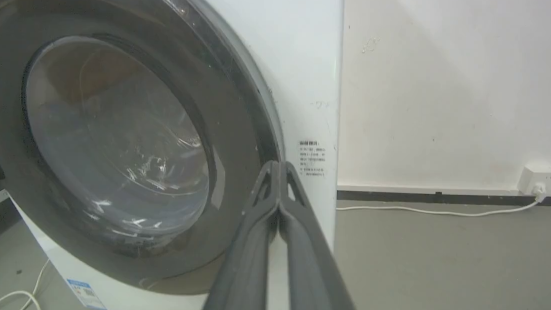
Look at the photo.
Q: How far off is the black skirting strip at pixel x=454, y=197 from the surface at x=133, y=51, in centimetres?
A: about 102.2 centimetres
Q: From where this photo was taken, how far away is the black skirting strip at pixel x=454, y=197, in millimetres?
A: about 856 millimetres
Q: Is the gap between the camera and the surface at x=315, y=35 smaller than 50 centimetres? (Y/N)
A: Y
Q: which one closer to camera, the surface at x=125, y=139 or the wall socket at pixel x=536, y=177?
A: the surface at x=125, y=139
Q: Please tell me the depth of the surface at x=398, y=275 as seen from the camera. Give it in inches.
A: about 25.9 inches
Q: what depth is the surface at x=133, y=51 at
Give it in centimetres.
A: about 25.6 centimetres
